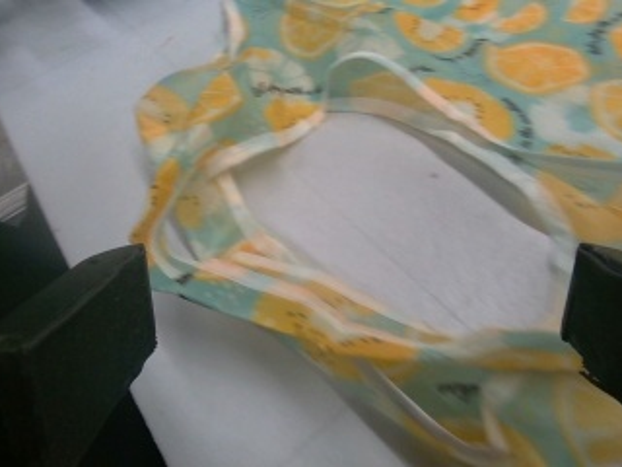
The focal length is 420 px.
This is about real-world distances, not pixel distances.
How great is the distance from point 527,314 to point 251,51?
0.180 metres

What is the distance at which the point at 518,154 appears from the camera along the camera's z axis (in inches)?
7.16

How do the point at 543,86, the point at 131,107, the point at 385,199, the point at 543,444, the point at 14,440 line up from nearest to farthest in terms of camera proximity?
1. the point at 14,440
2. the point at 543,444
3. the point at 385,199
4. the point at 543,86
5. the point at 131,107

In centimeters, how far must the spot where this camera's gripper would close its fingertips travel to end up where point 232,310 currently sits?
3.9

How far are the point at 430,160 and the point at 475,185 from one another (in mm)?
24

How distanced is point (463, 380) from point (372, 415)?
0.033 m

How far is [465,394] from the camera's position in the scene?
12.6 cm

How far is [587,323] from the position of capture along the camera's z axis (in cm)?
8.3

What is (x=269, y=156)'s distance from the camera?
21.3 cm

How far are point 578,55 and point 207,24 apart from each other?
9.34 inches

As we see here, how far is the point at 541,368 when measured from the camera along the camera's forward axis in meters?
0.119

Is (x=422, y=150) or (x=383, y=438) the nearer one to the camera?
(x=383, y=438)

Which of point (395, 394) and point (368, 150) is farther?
point (368, 150)

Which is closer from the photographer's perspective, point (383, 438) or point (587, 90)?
point (383, 438)

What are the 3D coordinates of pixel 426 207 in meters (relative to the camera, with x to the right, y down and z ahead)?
(0.050, -0.011, 0.183)

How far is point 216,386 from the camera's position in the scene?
0.507ft

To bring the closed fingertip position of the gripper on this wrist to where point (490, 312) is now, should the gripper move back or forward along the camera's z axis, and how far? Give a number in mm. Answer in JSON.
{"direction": "forward", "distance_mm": 39}

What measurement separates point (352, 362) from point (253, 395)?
0.044 meters

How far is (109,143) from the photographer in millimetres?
244

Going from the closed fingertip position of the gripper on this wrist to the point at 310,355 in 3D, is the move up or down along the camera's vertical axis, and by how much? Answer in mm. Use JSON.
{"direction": "down", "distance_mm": 36}

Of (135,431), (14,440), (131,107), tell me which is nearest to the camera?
(14,440)

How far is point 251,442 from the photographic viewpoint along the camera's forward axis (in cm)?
14.2

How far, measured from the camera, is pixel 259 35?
8.91 inches

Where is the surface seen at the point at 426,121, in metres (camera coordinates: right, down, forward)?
(0.055, -0.053, 0.201)

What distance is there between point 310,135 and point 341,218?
0.184 feet

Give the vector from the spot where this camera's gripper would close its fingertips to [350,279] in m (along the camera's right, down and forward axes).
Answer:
(0.005, 0.012, 0.057)

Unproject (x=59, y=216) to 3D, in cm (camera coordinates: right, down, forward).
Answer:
(-12.8, -0.8, 21.5)
